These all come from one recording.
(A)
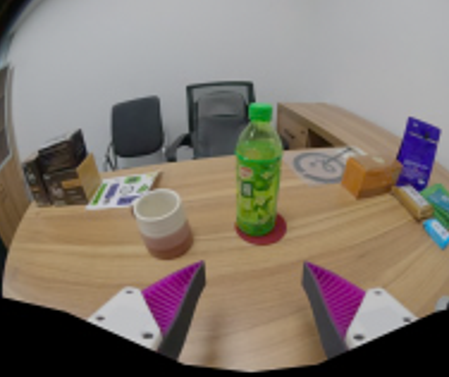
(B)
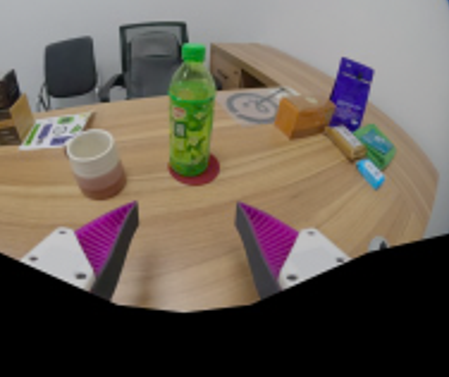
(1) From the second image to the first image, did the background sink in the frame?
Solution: Yes.
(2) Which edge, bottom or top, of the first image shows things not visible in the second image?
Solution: Top.
